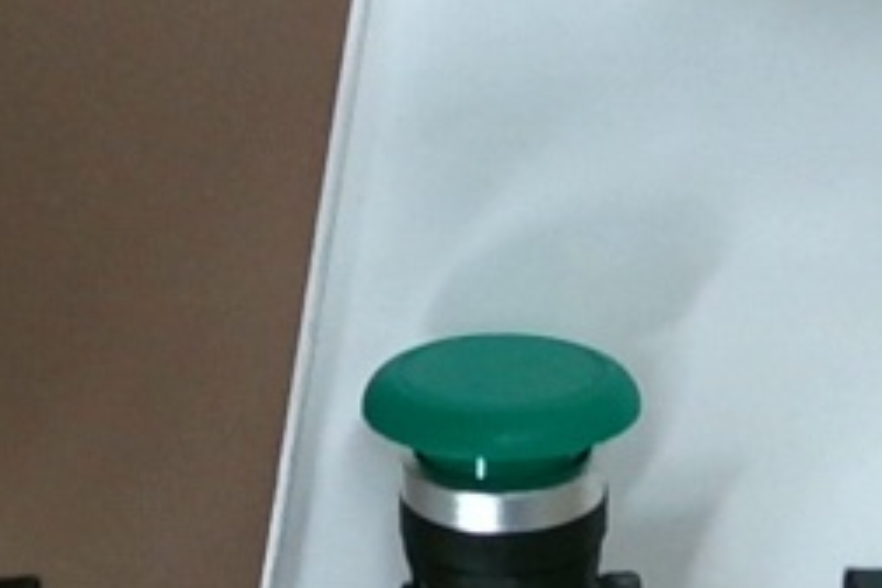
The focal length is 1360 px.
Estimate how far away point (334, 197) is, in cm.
20.2
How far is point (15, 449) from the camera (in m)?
0.291
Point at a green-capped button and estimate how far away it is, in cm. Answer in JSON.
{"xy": [498, 411], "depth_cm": 17.7}
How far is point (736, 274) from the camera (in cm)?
20.8
